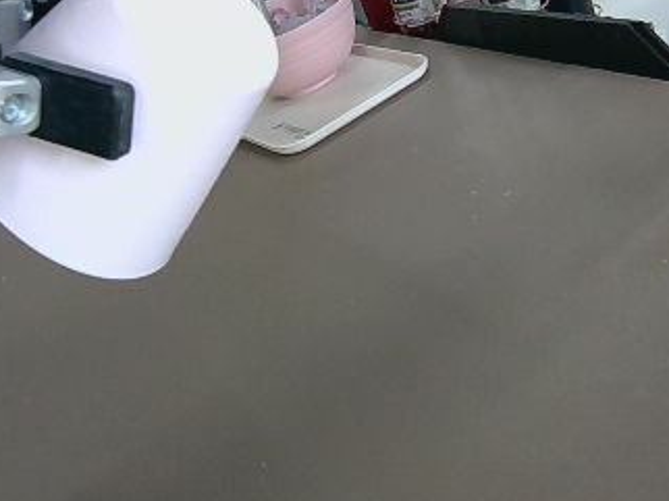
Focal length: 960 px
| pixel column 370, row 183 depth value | 932 mm. |
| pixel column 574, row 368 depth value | 596 mm. |
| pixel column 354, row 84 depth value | 1173 mm. |
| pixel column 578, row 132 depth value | 852 mm. |
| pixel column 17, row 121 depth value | 306 mm. |
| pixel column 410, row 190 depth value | 891 mm. |
